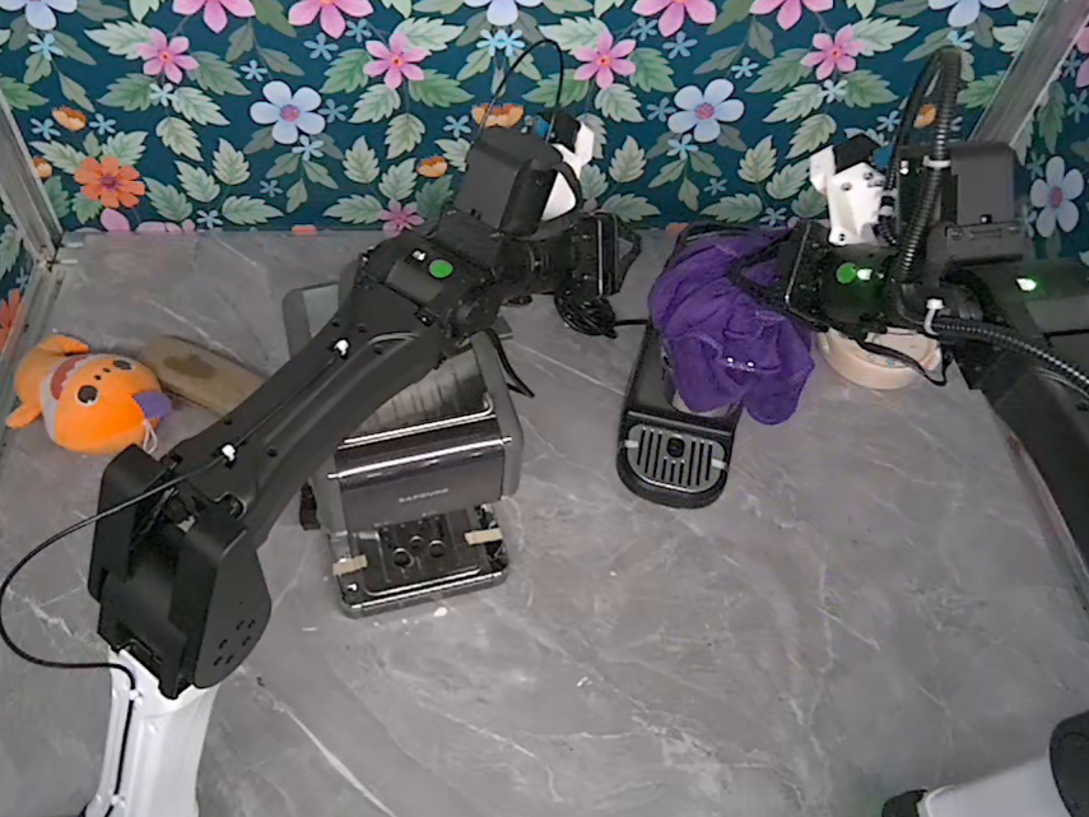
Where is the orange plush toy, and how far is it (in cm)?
(101, 403), 95.6 cm
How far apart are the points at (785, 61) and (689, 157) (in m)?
0.164
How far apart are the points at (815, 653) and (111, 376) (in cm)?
75.1
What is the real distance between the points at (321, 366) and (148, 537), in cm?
14.2
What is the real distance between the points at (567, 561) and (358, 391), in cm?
46.7
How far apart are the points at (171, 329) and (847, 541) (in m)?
0.801
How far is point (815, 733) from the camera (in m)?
0.839
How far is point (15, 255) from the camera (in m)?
1.217
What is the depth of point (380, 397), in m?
0.583
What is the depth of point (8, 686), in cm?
87.2
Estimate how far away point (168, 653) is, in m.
0.519
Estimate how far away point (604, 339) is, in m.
1.111
